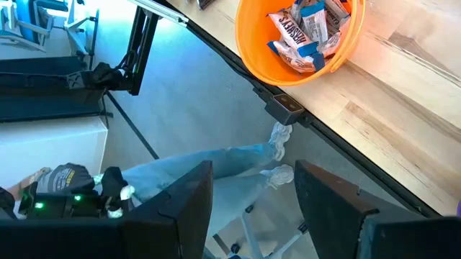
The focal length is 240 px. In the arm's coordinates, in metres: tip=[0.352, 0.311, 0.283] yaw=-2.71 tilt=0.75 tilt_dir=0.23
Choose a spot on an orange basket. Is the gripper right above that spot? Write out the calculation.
Orange basket: pixel (256, 32)
Spot straight below the gripper: (385, 109)
Offset right in the picture ≈ -0.153 m
Offset up in the picture ≈ 0.105 m
Picture right, in the arm's axes = (cos(yaw), sin(yaw)) = (cos(-2.71), sin(-2.71)) = (-0.908, -0.418)
Picture up, in the arm's axes = (-sin(yaw), cos(yaw)) = (0.418, -0.908)
Move = offset right × picture right + offset up × picture up = -0.153 × (-0.908, -0.418) + 0.105 × (0.418, -0.908) = (0.183, -0.031) m
Goal = tip + move = (0.352, 0.311) + (0.183, -0.031) = (0.535, 0.280) m
Distance to move = √(0.183² + (-0.031)²) = 0.186 m
Lined up (within 0.02 m)? 0.186 ≥ 0.02, so no
